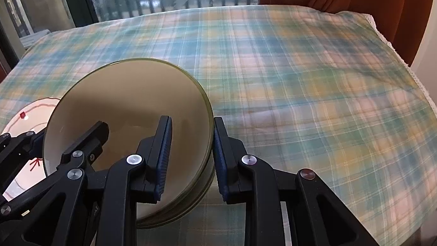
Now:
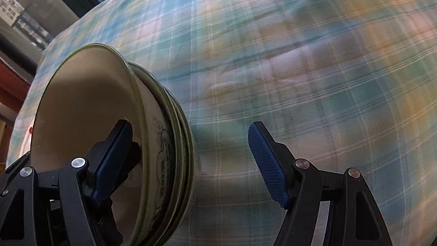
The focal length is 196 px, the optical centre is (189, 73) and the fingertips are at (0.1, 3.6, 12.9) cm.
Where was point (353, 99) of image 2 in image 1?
[302, 147]
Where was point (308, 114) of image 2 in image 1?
[271, 152]
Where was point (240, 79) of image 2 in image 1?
[228, 123]
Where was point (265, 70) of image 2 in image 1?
[246, 120]
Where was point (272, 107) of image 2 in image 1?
[248, 144]
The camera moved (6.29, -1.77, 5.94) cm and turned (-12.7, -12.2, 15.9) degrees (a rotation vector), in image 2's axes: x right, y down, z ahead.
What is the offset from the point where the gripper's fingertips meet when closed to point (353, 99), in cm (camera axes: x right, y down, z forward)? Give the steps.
In image 1: (302, 147)
Lens distortion: too large to triangulate
Depth by eye ≈ 11.5 cm
Right of the camera ≈ 13.1 cm
Down from the camera ≈ 2.1 cm
Offset = (right, down, depth) - fingertips = (13.1, 2.1, 11.5) - (0.1, 3.6, 12.9) = (13.0, -1.5, -1.4) cm
Is that point where the fingertips would close? no
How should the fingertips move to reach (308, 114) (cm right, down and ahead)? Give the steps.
In image 1: (271, 152)
Lens distortion: too large to triangulate
Depth by eye ≈ 13.0 cm
Right of the camera ≈ 9.3 cm
Down from the camera ≈ 3.2 cm
Offset = (right, down, depth) - fingertips = (9.3, 3.2, 13.0) - (0.1, 3.6, 12.9) = (9.2, -0.4, 0.1) cm
Is that point where the fingertips would close? no
